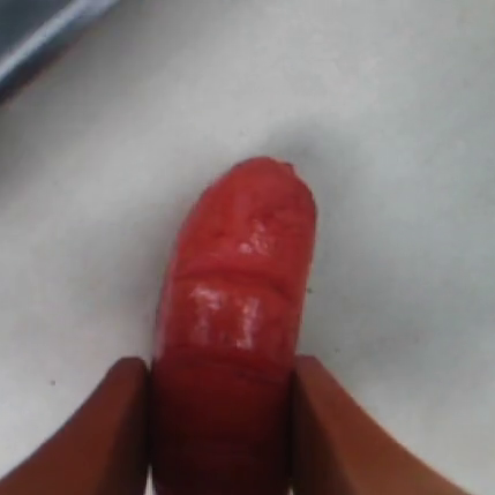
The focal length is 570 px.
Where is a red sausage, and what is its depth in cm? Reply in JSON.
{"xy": [237, 277], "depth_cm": 10.2}
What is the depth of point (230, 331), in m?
0.101
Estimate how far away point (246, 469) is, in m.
0.076
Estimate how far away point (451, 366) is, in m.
0.142
